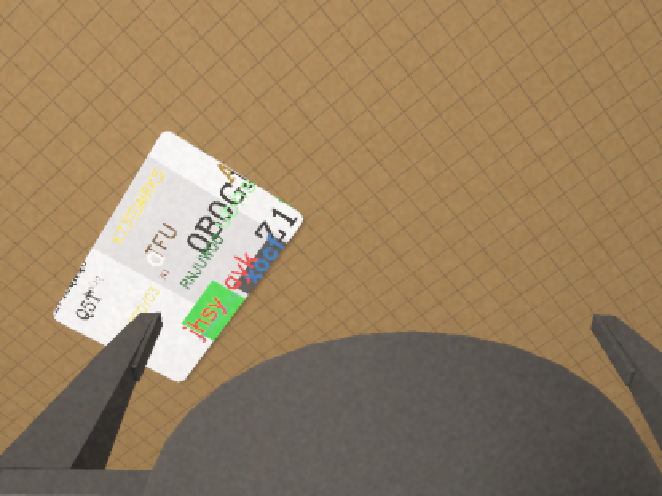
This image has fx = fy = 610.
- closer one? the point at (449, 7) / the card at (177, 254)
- the point at (449, 7)
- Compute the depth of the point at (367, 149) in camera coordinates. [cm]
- approximately 19.7cm
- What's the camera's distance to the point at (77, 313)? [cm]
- approximately 22.3cm
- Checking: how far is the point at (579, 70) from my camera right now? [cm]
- approximately 18.7cm
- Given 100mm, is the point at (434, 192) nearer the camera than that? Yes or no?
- no
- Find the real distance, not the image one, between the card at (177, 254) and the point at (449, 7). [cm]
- approximately 11.9cm
